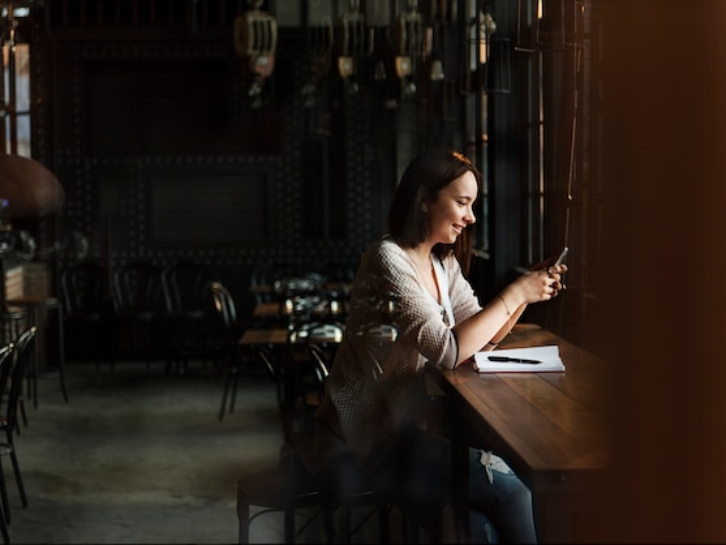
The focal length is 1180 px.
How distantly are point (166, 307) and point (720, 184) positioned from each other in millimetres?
10907

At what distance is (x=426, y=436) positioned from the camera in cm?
280

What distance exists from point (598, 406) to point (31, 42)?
1041 cm

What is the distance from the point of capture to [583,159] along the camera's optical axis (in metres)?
0.89

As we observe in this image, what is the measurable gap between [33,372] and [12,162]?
271 centimetres

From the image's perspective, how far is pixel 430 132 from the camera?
7257mm

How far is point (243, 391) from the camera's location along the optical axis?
9.52 meters

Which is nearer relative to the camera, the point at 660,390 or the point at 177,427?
the point at 660,390

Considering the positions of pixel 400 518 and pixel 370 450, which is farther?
pixel 400 518

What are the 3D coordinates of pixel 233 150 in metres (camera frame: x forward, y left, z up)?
(11.61, 1.27, 1.20)

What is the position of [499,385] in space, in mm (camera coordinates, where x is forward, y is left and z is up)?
(2980, -347, -285)

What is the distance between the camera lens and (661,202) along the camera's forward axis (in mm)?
664

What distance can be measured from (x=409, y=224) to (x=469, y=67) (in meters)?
1.36

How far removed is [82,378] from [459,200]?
341 inches

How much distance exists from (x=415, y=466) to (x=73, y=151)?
9.32 meters

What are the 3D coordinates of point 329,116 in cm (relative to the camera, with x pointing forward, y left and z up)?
(1025, 30, 136)

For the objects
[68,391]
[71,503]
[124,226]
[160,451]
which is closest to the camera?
[71,503]

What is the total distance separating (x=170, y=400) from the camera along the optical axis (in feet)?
30.1

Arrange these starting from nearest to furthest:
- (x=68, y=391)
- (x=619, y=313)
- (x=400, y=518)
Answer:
(x=619, y=313) → (x=400, y=518) → (x=68, y=391)

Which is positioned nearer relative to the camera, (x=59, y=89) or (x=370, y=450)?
(x=370, y=450)

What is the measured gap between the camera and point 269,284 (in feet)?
35.5

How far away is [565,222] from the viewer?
127 centimetres

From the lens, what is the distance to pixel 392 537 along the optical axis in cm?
381
